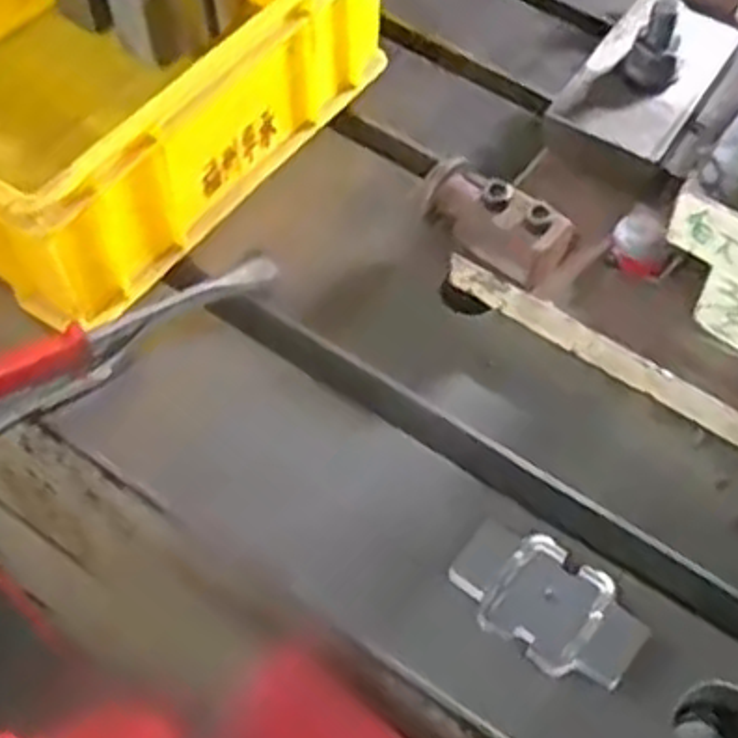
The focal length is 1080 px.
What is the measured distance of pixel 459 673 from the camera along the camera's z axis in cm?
59.3

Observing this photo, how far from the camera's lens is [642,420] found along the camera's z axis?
25.08 inches

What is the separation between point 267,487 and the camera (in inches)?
25.44

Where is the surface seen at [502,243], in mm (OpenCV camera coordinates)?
(81, -76, 643)

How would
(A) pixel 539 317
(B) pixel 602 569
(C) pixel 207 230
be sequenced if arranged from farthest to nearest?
(C) pixel 207 230 > (A) pixel 539 317 > (B) pixel 602 569

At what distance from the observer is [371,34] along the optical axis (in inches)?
30.96

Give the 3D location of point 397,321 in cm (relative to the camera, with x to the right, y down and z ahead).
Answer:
(2.0, -3.1, 70.0)

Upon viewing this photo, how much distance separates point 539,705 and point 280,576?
0.162m

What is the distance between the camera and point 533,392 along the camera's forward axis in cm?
65.0

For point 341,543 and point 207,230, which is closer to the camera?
point 341,543

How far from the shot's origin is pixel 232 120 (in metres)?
0.711

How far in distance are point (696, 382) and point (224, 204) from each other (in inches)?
13.21

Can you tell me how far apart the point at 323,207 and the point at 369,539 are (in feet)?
0.886

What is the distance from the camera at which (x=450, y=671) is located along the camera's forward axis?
1.943 feet

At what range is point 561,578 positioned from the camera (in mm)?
590

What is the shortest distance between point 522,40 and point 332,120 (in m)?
0.188

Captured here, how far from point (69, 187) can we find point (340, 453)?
21.2 cm

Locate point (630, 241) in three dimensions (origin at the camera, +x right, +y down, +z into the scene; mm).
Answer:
(165, -80, 661)

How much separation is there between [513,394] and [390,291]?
0.376ft

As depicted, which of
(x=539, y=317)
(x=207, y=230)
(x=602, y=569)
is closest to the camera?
(x=602, y=569)

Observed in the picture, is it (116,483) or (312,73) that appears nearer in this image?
(116,483)

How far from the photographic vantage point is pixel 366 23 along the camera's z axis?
77.7 cm
